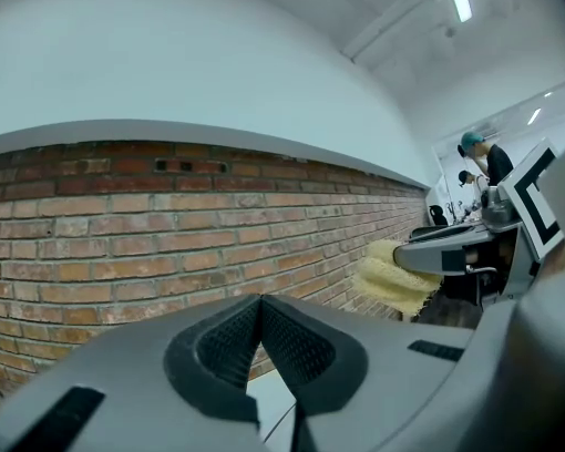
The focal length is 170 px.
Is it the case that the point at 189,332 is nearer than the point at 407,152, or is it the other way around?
the point at 189,332

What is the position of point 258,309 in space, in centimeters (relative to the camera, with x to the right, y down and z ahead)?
(-1.5, 5.5, 10.4)

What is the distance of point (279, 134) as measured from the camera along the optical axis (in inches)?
18.97

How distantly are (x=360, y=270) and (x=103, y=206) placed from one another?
57.4cm

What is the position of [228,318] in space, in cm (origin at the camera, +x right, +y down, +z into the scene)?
(-2.7, 5.0, 8.0)

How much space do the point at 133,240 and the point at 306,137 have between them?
63.4 centimetres

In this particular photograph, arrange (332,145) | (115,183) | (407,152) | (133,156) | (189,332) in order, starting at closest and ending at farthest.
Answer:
(189,332) < (115,183) < (133,156) < (332,145) < (407,152)

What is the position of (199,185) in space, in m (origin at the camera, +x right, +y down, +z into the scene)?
(-0.247, -0.121, 0.454)

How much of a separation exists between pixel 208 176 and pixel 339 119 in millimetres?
699

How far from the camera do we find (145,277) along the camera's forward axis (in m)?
0.340

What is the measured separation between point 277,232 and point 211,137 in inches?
14.81

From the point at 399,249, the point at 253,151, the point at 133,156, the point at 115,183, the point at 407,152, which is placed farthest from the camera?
the point at 407,152

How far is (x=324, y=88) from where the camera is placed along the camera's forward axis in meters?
0.729

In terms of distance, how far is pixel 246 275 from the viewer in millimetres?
503

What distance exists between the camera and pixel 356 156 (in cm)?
75.0

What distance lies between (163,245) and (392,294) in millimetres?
487

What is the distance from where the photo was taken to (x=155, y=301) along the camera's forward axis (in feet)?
1.129

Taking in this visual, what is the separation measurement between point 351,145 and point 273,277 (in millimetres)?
703

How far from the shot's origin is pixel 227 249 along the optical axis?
1.575ft

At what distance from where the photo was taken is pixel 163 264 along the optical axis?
0.370m

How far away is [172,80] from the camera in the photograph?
0.963 ft

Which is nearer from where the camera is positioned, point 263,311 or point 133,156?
point 263,311

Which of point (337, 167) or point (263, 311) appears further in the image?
point (337, 167)
